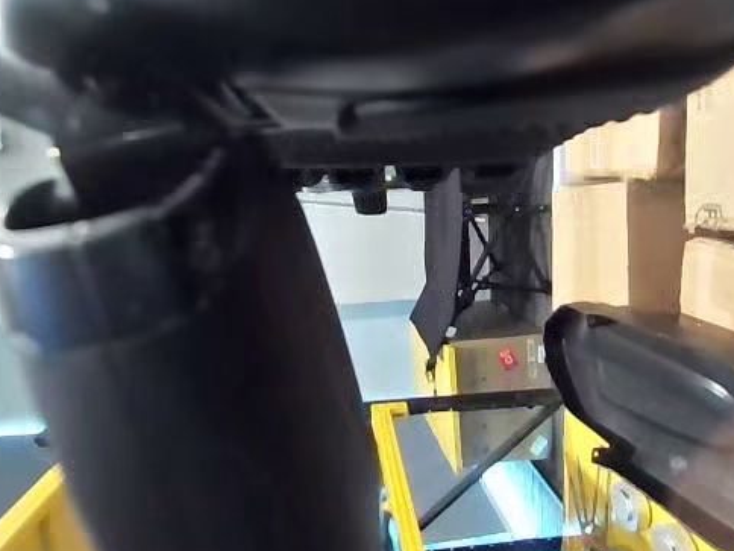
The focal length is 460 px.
between the spot at 372,522 and the spot at 161,375 which is further from camera
Use a full sentence.
Given the spot at 372,522 and the spot at 161,375, the farther one from the lens is the spot at 372,522.
In three-dimensional space, how far apart are the spot at 161,138 and the spot at 294,226? Round it. Use a full sentence.
A string stretched from the spot at 161,138 to the spot at 294,226 would measure 0.02 meters.
How long would a straight line from the spot at 129,333 to the spot at 257,245 be? Round it. Use a full sentence.
A string stretched from the spot at 129,333 to the spot at 257,245 would measure 0.02 meters.
